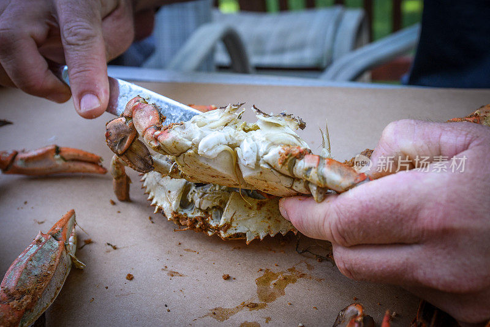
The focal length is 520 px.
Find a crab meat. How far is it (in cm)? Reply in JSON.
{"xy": [231, 150], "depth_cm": 27.0}
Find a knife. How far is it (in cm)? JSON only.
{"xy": [134, 90], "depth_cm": 34.6}
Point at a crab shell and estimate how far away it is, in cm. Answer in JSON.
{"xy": [215, 208], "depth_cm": 31.7}
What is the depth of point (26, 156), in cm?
38.7
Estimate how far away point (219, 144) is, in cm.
26.8
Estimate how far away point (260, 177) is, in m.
0.268
